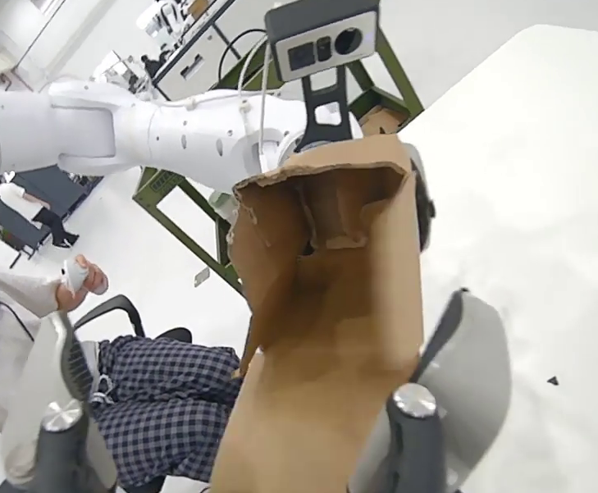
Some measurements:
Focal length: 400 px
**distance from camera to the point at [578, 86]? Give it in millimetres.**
About 519 millimetres.

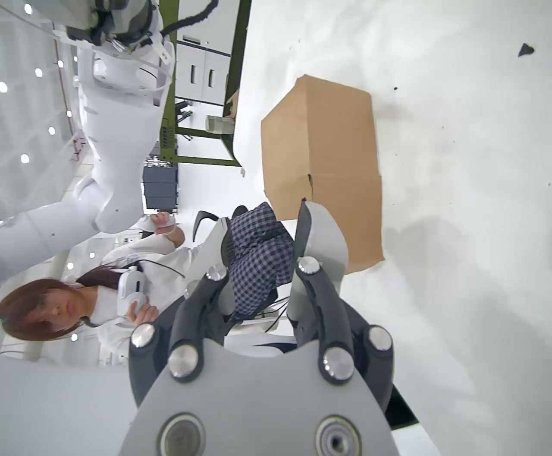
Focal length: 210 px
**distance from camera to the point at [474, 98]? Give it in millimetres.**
About 120 millimetres.

